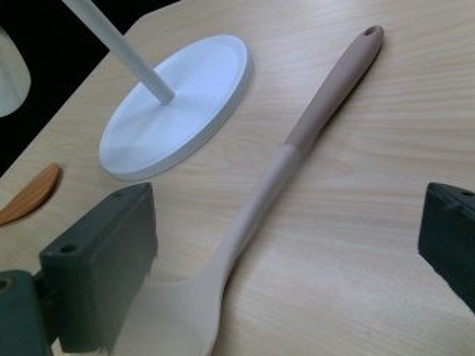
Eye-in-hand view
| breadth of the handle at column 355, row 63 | 0.7 inches |
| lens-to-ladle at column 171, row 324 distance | 7.8 inches |
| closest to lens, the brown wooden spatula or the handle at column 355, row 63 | the handle |
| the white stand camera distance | 13.2 inches |
